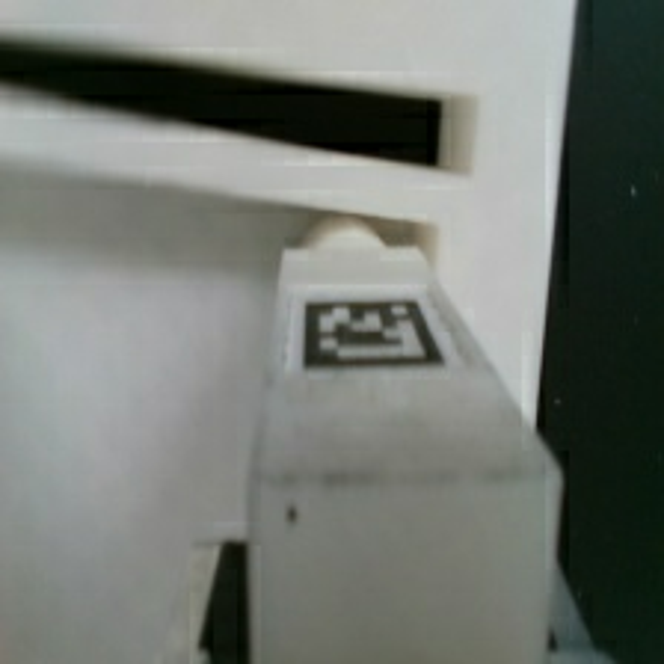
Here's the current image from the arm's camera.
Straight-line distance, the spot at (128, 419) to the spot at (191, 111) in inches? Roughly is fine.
Around 2 in.
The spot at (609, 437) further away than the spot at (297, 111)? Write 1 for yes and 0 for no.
1
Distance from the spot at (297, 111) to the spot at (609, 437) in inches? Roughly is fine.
About 4 in apart.
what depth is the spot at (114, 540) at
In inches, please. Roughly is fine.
It's 6 in away.
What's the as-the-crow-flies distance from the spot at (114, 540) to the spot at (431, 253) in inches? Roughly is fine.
I get 4 in.
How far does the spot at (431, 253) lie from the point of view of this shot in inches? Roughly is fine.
The camera is 4 in from the spot at (431, 253).
